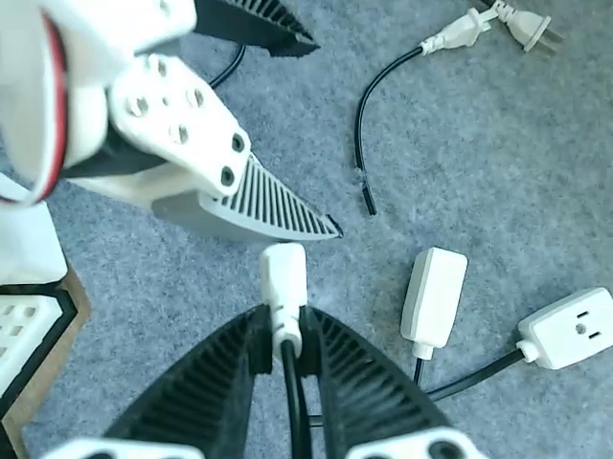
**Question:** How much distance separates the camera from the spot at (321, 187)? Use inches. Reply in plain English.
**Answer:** The distance between the lens and the spot at (321, 187) is 10.0 inches.

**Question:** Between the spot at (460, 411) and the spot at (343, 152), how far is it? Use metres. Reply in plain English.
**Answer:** From the spot at (343, 152) to the spot at (460, 411) it is 0.160 metres.

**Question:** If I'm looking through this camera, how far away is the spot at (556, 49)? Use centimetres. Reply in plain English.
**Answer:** The spot at (556, 49) appears at a camera distance of 30.2 centimetres.

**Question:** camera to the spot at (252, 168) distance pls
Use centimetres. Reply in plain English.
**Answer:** In this image, the depth of the spot at (252, 168) is roughly 14.0 centimetres.

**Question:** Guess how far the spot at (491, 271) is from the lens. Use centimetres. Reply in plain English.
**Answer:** The distance from the camera to the spot at (491, 271) is 25.6 centimetres.

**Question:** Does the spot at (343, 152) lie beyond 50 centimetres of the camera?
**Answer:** no

